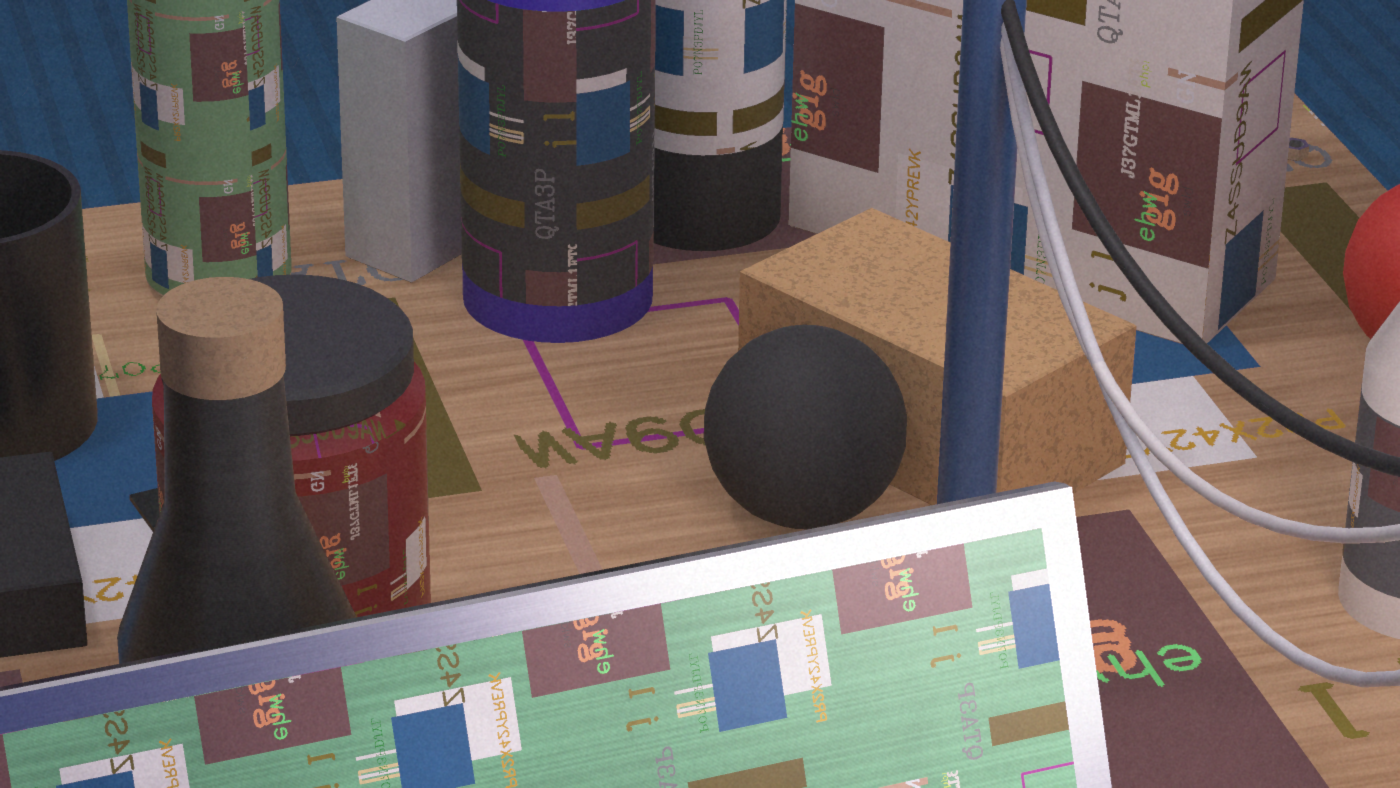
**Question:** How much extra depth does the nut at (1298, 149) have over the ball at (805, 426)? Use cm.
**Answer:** About 28 cm.

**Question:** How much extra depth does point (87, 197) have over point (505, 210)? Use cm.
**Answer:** About 190 cm.

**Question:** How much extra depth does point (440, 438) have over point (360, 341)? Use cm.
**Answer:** About 19 cm.

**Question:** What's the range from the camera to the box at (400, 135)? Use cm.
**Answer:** Approximately 138 cm.

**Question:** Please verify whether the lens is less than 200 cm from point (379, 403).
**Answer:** Yes.

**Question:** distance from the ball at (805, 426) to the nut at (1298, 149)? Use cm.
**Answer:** Around 36 cm.

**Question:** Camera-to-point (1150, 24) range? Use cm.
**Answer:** About 133 cm from the camera.

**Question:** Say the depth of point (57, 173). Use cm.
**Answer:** 130 cm or so.

